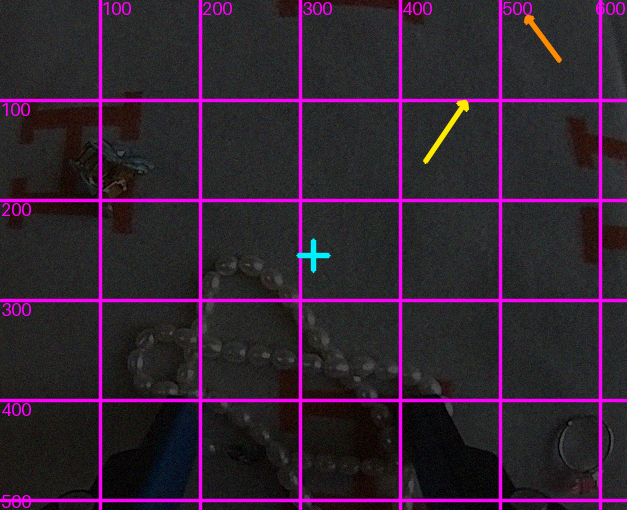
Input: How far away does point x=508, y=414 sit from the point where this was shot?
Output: 12.2 centimetres
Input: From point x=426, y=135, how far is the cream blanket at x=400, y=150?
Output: 0.9 centimetres
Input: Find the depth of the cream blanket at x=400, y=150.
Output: 13.4 centimetres
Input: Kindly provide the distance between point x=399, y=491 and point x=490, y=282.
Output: 6.1 centimetres
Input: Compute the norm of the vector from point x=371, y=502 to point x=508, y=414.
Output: 4.3 centimetres
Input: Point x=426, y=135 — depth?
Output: 13.4 centimetres
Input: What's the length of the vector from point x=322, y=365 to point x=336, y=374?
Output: 0.4 centimetres
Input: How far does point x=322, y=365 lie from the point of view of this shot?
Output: 12.7 centimetres
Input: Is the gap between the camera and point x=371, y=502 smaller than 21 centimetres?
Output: yes
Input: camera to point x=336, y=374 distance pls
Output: 12.6 centimetres
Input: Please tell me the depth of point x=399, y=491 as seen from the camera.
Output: 12.1 centimetres
